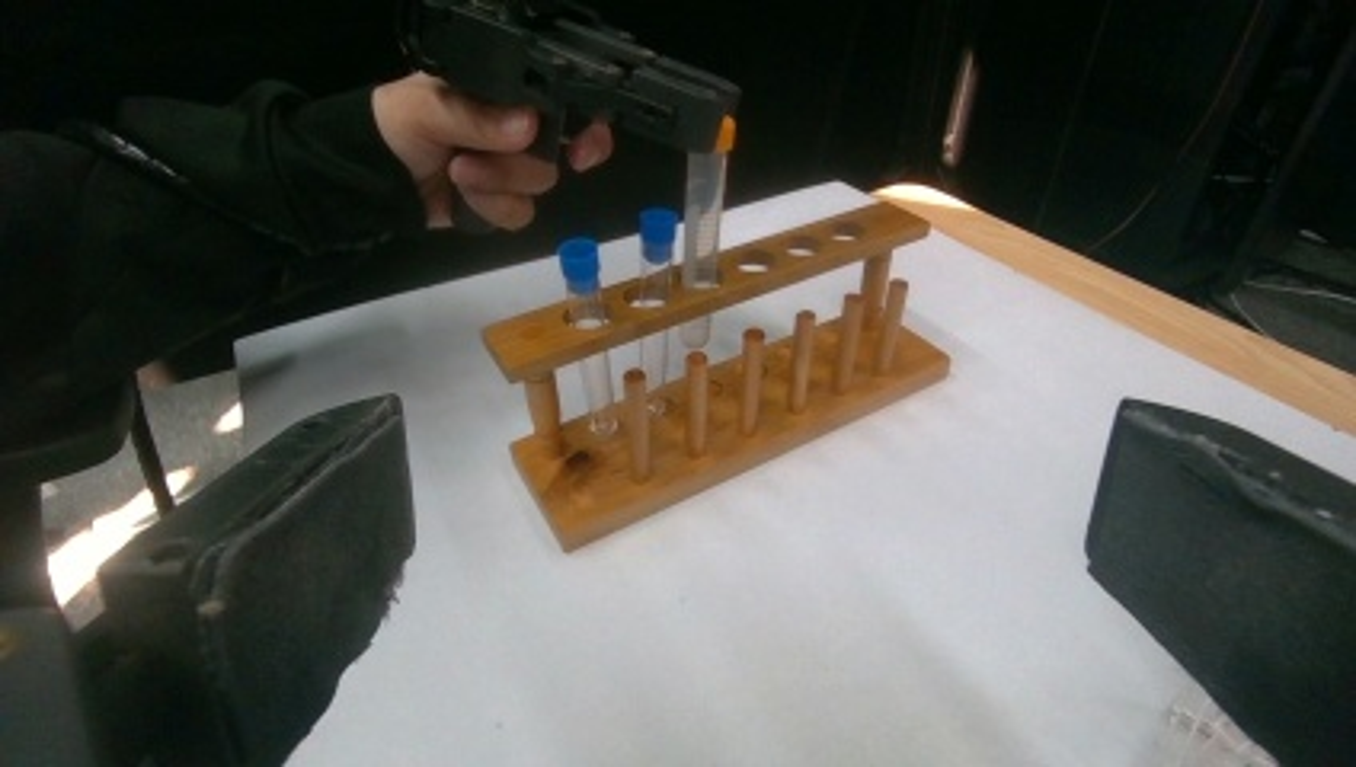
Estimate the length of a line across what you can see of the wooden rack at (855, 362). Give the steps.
Actual size ≈ 20.8 cm
Opposite edges: (515, 442), (904, 313)
Size in pixels = √((904 − 515)² + (442 − 313)²) = 410 px
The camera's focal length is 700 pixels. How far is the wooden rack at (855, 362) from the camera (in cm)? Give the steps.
Depth = focal length × actual size ÷ size in pixels = 700 × 20.8 ÷ 410 = 35.5 cm
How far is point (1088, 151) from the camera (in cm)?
135.0
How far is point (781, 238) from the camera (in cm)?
36.1
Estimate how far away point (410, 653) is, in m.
0.273
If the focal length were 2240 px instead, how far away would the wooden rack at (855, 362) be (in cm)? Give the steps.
Depth = focal length × actual size ÷ size in pixels = 2240 × 20.8 ÷ 410 = 113.6 cm
